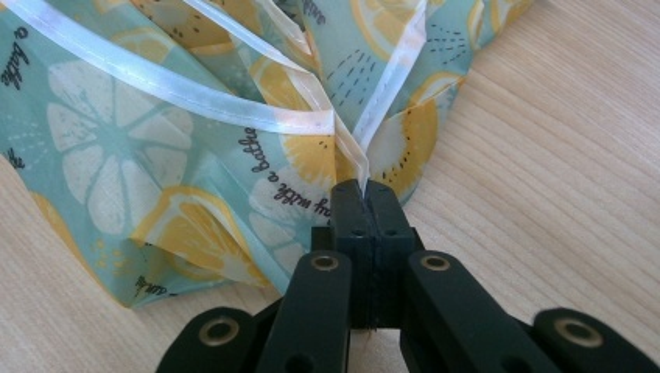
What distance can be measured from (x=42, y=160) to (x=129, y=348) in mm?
62

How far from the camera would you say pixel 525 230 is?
0.406ft

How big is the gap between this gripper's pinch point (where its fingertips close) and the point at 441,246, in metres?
0.035

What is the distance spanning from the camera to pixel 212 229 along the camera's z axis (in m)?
0.093

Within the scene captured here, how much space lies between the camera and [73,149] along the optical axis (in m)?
0.094

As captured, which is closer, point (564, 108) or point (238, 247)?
point (238, 247)

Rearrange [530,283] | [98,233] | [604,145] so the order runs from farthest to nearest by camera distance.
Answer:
[604,145]
[530,283]
[98,233]

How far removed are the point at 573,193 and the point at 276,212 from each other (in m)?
0.115

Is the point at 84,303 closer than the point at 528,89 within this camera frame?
Yes

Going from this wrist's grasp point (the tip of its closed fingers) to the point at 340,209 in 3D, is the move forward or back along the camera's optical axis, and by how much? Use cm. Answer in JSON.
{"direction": "back", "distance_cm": 2.5}

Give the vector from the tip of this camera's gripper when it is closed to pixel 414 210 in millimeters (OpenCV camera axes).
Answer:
(22, 2, 11)

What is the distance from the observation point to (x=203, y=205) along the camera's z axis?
9.4 cm

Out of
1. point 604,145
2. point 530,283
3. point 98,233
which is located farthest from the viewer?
point 604,145

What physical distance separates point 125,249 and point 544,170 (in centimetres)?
14.6

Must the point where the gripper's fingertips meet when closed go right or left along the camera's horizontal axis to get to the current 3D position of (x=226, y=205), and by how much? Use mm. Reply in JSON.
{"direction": "left", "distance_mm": 38}

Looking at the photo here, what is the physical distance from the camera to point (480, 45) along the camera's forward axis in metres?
0.146

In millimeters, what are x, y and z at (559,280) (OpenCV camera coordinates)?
(81, 33, 118)

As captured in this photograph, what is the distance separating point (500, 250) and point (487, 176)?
0.029m

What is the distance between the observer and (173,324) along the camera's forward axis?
96 millimetres

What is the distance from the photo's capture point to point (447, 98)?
11.7cm

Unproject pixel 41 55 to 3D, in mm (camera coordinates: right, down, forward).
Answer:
(-83, -38, 97)

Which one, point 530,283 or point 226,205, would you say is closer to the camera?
point 226,205

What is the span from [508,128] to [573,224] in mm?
44

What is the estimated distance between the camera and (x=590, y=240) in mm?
124

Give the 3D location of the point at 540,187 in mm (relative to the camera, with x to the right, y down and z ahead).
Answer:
(82, 0, 130)

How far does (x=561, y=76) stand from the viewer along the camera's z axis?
14.8 cm

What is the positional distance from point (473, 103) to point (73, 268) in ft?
0.522
